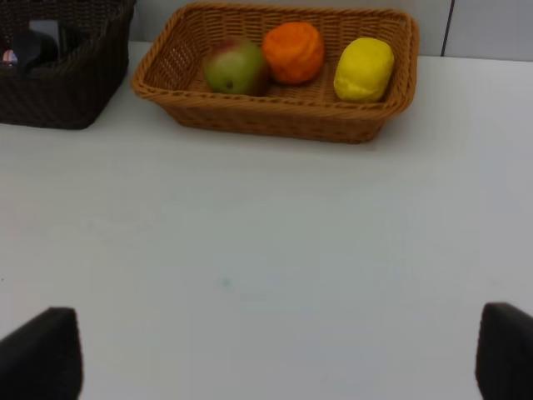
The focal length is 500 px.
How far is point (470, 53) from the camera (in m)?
0.635
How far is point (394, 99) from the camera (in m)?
0.514
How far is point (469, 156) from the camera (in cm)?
52.2
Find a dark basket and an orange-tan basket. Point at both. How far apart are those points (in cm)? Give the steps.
Dark basket: pixel (58, 100), depth ≈ 54.7 cm
Orange-tan basket: pixel (275, 117), depth ≈ 52.1 cm
Difference across the image ≈ 23.4 cm
Depth difference = 54.7 - 52.1 = 2.6 cm
Straight-line distance = sqrt(difference across the image^2 + depth difference^2) = sqrt(23.4^2 + 2.6^2) = 23.5 cm
